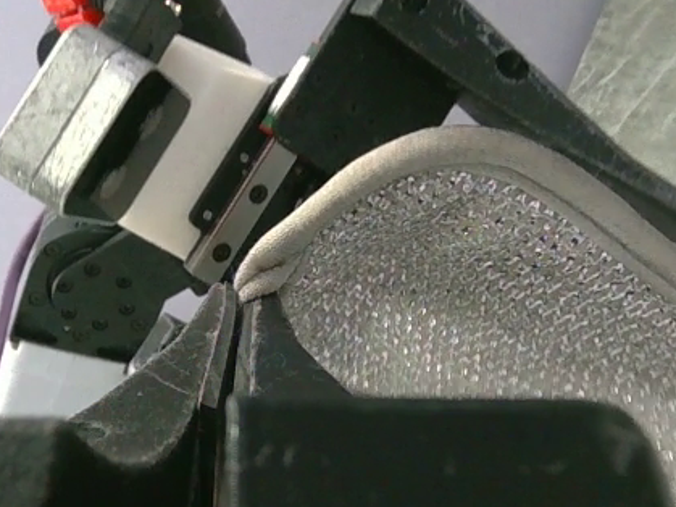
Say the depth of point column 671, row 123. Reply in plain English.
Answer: In this image, the depth of point column 671, row 123 is roughly 53.9 centimetres.
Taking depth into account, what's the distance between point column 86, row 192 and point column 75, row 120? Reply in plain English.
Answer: Taking depth into account, point column 86, row 192 and point column 75, row 120 are 2.0 centimetres apart.
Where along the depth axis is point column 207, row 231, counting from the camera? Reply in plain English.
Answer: In this image, the depth of point column 207, row 231 is roughly 20.3 centimetres.
